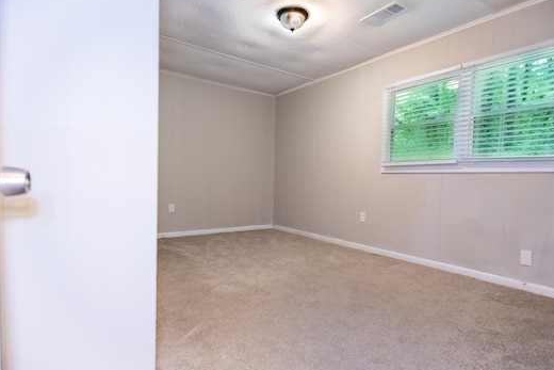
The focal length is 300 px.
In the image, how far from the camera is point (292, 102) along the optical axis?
4.99m

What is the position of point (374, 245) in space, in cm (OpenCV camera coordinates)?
(119, 74, 364)

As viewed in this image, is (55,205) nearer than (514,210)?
Yes

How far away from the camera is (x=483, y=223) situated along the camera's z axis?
2.66m

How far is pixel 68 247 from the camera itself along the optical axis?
0.92 metres

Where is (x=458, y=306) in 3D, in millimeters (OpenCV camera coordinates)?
(1279, 855, 2068)

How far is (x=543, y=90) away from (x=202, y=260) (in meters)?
3.38

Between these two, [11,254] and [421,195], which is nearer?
[11,254]

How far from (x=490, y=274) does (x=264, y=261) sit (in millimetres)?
2111

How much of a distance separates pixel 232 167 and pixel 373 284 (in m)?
3.12

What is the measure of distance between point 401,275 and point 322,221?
5.80 ft

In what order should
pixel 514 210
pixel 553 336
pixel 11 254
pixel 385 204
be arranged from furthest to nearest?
pixel 385 204 > pixel 514 210 > pixel 553 336 > pixel 11 254

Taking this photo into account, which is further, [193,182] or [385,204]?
[193,182]

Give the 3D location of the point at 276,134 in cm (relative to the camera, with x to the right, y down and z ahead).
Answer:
(0, -86, 533)

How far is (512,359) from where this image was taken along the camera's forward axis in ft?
4.68

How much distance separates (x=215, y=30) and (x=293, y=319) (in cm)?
274

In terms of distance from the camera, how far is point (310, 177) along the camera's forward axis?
4.62 meters

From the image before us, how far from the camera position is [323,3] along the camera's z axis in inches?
100

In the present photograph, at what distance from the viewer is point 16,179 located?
19.3 inches

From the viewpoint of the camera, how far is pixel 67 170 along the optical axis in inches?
35.9

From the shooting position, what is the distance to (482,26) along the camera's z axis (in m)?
2.71

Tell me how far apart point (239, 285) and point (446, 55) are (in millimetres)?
2908

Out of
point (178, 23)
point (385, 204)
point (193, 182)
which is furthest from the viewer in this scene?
point (193, 182)
